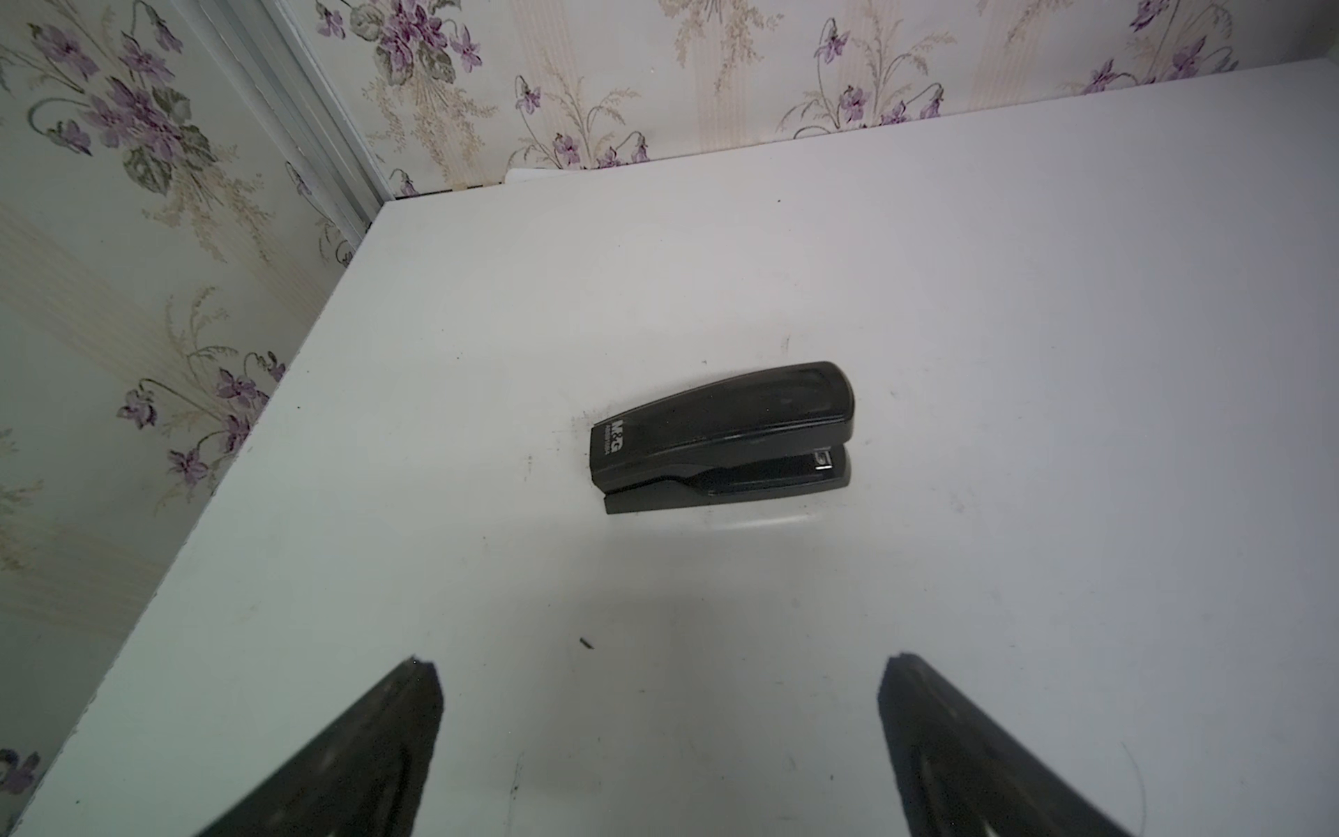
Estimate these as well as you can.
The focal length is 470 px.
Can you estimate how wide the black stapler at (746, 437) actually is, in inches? 1.8
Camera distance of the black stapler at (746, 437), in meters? 0.169
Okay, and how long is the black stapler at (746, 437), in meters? 0.098
